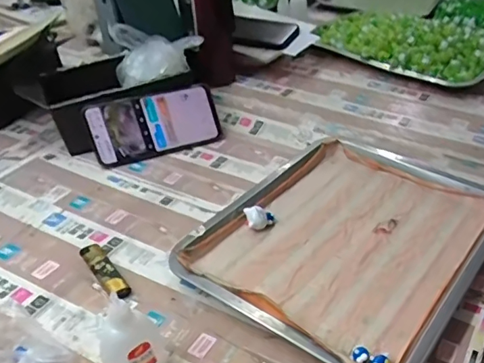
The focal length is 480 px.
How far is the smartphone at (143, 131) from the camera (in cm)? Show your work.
Edges: (91, 139), (215, 107)
Real size parallel to the image plane ~ 17.2 cm
Size in the image = sqrt((215 - 91)**2 + (139 - 107)**2) = 128 px
Distance from the camera = focal length * real size / size in the image = 480 * 17.2 / 128 = 64.5 cm
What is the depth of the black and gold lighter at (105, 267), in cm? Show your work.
Edges: (86, 246), (124, 298)
Real size parallel to the image plane ~ 6.4 cm
Size in the image = sqrt((124 - 86)**2 + (298 - 246)**2) = 64 px
Distance from the camera = focal length * real size / size in the image = 480 * 6.4 / 64 = 48.0 cm
